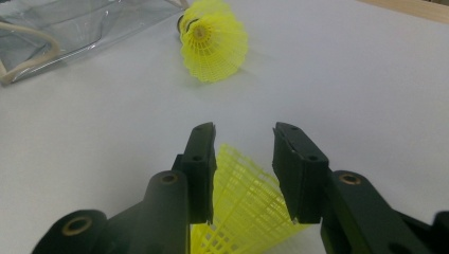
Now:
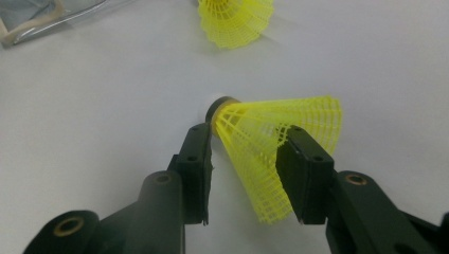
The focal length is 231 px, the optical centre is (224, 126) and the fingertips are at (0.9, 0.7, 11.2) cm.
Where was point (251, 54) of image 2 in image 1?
[230, 86]
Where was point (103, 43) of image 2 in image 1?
[95, 80]
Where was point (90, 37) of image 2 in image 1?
[84, 74]
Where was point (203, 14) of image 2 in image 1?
[187, 52]
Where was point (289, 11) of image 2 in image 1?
[264, 45]
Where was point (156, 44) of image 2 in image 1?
[144, 80]
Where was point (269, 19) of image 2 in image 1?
[246, 53]
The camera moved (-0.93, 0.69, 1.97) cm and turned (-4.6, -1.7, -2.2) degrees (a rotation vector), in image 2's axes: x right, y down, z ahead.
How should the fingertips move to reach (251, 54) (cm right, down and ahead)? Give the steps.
In image 1: (230, 86)
Lens distortion: small
With the camera's turn undone = (230, 86) rotated by (4.6, 1.7, 2.2) degrees = (239, 67)
Parallax in y = 67 - 54 = 13 px
Pixels from centre = 67 - 126 = -59 px
Depth = (focal length * move down - pixels from centre * move ahead) / parallax = (231 * 0.69 - (-59) * 1.97) / 13 = (159.39 - (-116.23)) / 13 = 275.62 / 13 = 21.2 cm
Right of the camera = (x - centre x) * depth / focal length = (251 - 224) * 21.2 / 231 = 2.5 cm
Down from the camera = (y - centre y) * depth / focal length = (54 - 126) * 21.2 / 231 = -6.6 cm
From the fingertips = (right, down, depth) - fingertips = (2.5, -6.6, 21.2) - (0.9, 0.7, 11.2) = (1.6, -7.3, 10.0) cm
Between the fingers? no
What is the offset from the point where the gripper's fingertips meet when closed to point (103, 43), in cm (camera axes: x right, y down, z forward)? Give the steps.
In image 1: (95, 80)
Lens distortion: small
With the camera's turn undone = (95, 80) rotated by (4.6, 1.7, 2.2) degrees = (104, 56)
Parallax in y = 56 - 43 = 13 px
Pixels from centre = 56 - 126 = -70 px
Depth = (focal length * move down - pixels from centre * move ahead) / parallax = (231 * 0.69 - (-70) * 1.97) / 13 = (159.39 - (-137.9)) / 13 = 297.29 / 13 = 22.9 cm
Right of the camera ~ -12.2 cm
Down from the camera ~ -8.3 cm
From the fingertips = (right, down, depth) - fingertips = (-12.2, -8.3, 22.9) - (0.9, 0.7, 11.2) = (-13.1, -9.0, 11.7) cm
Between the fingers? no
